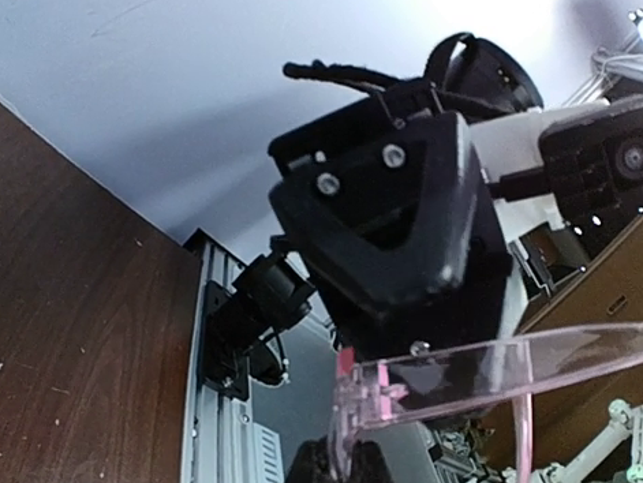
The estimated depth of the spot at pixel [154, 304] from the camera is 53 cm.
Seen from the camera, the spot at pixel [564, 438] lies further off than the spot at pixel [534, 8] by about 159 cm.
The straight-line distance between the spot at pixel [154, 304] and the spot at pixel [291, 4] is 45 cm.
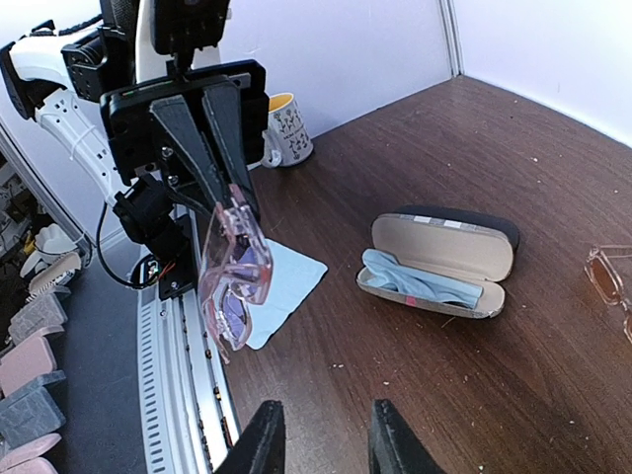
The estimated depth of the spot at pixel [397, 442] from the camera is 7 cm.
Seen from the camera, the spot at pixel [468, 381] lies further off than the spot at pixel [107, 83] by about 5 cm.
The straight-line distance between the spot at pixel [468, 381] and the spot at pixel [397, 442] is 25 cm.
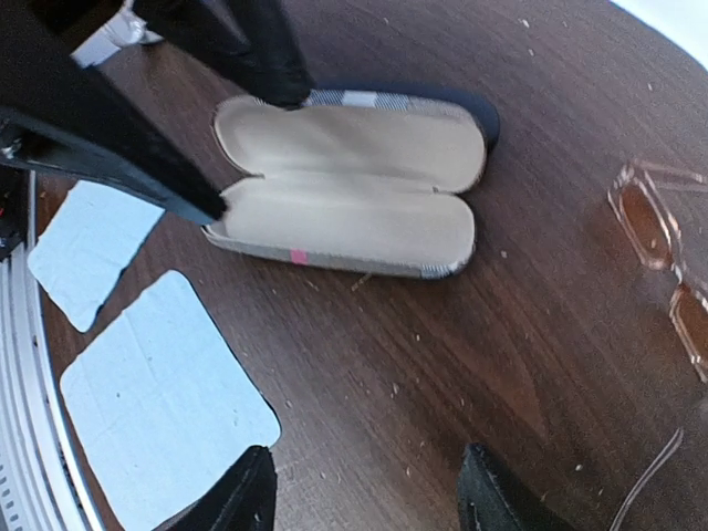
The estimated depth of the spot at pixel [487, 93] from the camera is 26 cm.
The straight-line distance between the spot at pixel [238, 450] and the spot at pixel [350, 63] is 30 cm.
